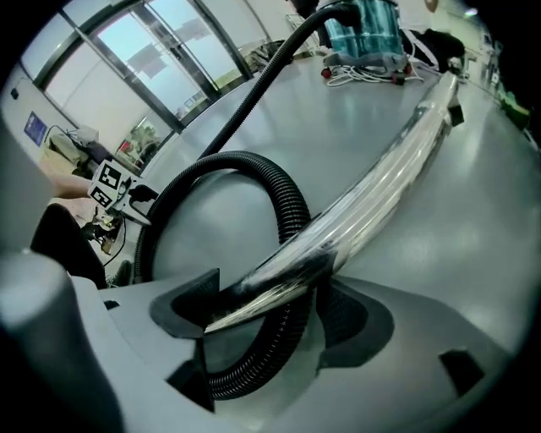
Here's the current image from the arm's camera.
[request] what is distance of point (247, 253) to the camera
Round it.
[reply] about 7 in
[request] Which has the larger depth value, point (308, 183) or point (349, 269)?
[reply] point (308, 183)
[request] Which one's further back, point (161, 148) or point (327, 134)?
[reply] point (161, 148)
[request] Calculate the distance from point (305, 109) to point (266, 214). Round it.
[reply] about 13 in
